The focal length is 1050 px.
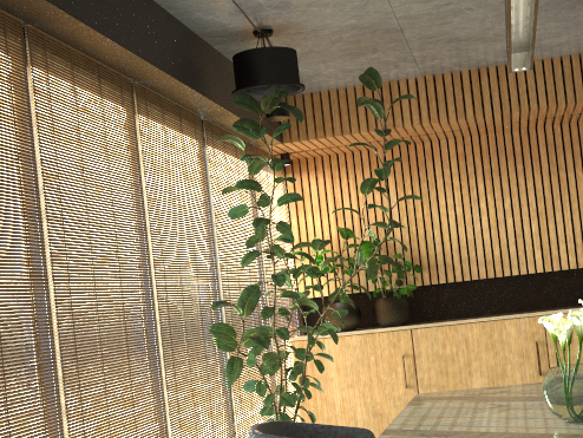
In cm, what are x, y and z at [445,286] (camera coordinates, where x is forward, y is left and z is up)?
(1058, -157, -69)

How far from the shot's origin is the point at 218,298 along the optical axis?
25.8 ft

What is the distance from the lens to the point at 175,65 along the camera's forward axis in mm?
6704

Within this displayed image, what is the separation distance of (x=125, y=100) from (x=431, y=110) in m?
3.72

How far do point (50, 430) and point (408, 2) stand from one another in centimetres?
377

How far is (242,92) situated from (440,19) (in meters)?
1.55

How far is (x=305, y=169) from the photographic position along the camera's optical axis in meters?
10.8

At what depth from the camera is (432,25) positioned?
7.69 m

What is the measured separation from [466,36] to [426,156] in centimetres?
252

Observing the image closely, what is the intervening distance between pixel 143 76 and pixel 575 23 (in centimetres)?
350

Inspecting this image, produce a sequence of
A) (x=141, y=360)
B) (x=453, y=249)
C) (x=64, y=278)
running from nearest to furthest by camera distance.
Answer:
(x=64, y=278)
(x=141, y=360)
(x=453, y=249)

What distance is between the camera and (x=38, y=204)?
5.06 m

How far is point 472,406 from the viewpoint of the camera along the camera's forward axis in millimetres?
5507

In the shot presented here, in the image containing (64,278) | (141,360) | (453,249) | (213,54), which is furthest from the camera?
(453,249)

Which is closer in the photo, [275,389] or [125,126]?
[125,126]

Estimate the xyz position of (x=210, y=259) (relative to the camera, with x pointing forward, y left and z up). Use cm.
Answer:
(778, 60, -30)

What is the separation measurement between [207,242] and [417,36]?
2219 mm

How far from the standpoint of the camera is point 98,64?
607 cm

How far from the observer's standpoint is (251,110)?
23.5ft

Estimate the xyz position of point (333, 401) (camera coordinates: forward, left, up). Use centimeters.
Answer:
(993, -40, -175)

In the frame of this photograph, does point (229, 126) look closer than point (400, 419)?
No

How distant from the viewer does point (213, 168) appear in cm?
816

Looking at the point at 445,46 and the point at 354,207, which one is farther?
the point at 354,207
